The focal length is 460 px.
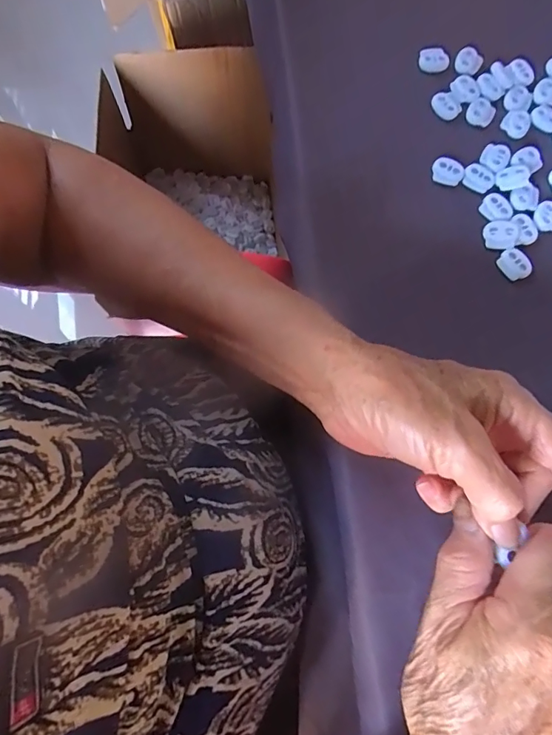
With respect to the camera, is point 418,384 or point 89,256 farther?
point 89,256

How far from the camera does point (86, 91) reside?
1.37 m

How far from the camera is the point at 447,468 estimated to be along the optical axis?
7.62 inches

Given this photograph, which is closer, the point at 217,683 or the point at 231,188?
the point at 217,683

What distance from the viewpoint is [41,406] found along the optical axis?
18.7 cm

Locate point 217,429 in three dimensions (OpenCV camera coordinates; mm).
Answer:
(-37, 40, 298)

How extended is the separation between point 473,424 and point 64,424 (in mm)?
171

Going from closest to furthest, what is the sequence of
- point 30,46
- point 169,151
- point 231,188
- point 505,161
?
point 505,161 < point 169,151 < point 231,188 < point 30,46

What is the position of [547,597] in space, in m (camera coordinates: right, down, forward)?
(0.108, 0.092, 0.185)

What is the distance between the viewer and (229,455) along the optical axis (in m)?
0.29

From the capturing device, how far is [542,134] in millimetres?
344

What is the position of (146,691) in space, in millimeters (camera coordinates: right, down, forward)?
(-56, 140, 200)

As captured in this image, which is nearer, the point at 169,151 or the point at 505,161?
the point at 505,161

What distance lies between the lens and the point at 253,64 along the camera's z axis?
67.4 cm

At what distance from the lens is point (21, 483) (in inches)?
6.45

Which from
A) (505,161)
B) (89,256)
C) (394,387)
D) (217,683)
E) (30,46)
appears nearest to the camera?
(394,387)

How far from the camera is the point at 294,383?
0.775ft

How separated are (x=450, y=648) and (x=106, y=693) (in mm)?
140

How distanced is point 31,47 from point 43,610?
5.074 feet

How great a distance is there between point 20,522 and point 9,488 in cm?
1.3

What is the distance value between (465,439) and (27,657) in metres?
0.18

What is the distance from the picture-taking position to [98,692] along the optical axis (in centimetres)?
18.1

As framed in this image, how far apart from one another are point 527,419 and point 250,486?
0.515ft
